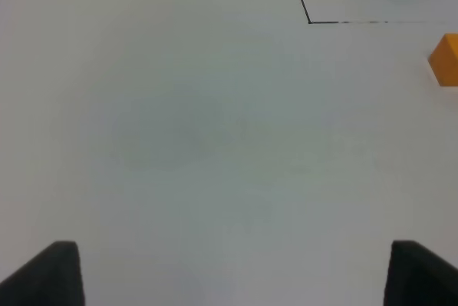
How far away along the pointing direction is the orange cube at (448,61) from the gripper fingertips in centimeters? About 37.2 centimetres along the axis.
What left-right shift would put the TCP in line with the orange cube at (448,61) in centimeters? About 22.6 centimetres to the right, I think.
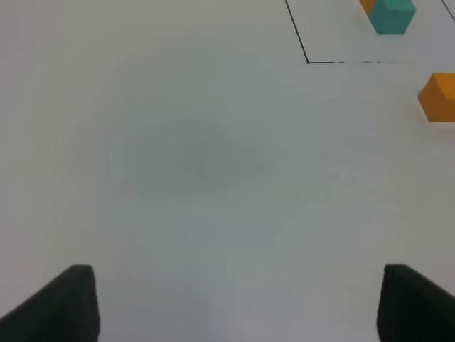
How far away along the pointing direction is the orange cube at (436,97) from the gripper fingertips in centimeters? About 37.1 centimetres along the axis.
What left-right shift would put the TCP in line with the orange cube at (436,97) in centimeters? About 22.5 centimetres to the right, I think.
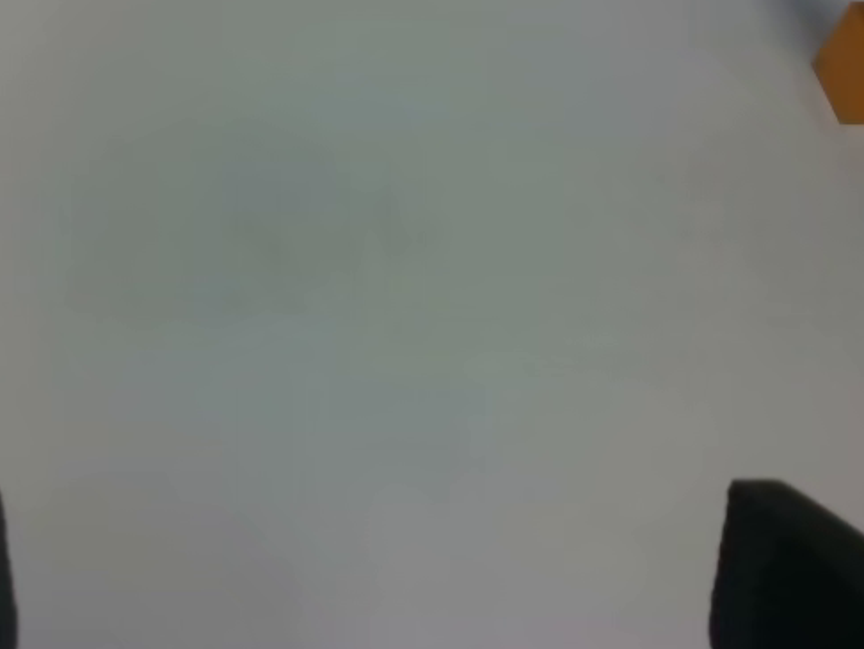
How far away along the pointing direction is the orange cube at (859,64) from the gripper fingertips in centimeters? About 37.2 centimetres along the axis.
What left-right shift would put the TCP in line with the orange cube at (859,64) in centimeters? About 22.6 centimetres to the right, I think.
